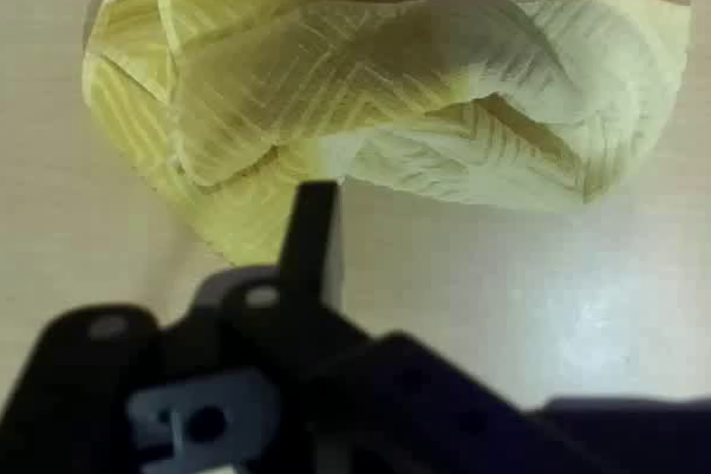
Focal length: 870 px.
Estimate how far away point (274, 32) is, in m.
0.49
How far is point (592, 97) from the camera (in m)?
0.50
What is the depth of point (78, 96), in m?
0.57
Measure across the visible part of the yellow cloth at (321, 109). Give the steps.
True size ≈ 35.1 cm
Edge pixels: (83, 72), (638, 159)
Size in pixels = sqrt((638 - 83)^2 + (159 - 72)^2) = 562 px
